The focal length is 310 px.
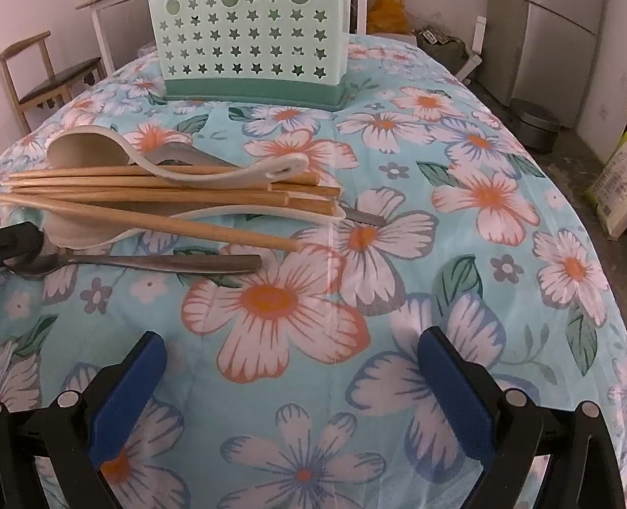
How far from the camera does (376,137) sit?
0.197 metres

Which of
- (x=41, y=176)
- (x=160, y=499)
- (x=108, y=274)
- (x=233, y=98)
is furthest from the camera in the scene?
(x=233, y=98)

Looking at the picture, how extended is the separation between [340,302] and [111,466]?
10.6cm

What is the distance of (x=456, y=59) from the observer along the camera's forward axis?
159.3 cm

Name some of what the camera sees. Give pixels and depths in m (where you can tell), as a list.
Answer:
- floral tablecloth (293, 298): 0.120 m
- metal spoon (151, 263): 0.129 m
- side table (102, 41): 0.885 m
- wooden chair (50, 75): 1.012 m
- grey fridge (562, 9)

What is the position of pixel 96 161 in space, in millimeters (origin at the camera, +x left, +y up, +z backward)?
(136, 59, -157)

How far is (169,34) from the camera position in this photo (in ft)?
0.694

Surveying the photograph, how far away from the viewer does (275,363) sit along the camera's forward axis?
0.334 ft

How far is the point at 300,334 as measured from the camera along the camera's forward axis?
0.359 feet

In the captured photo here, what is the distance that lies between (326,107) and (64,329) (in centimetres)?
23.4

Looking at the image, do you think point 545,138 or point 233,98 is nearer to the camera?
point 233,98

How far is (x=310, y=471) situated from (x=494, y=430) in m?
0.053

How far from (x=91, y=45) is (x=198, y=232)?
2.164 m

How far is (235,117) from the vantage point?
8.64 inches

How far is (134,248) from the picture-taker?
13.5cm

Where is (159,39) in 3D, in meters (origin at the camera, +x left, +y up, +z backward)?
(0.142, 0.204, -0.218)

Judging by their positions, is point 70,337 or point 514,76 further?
point 514,76

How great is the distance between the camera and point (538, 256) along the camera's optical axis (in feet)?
0.443
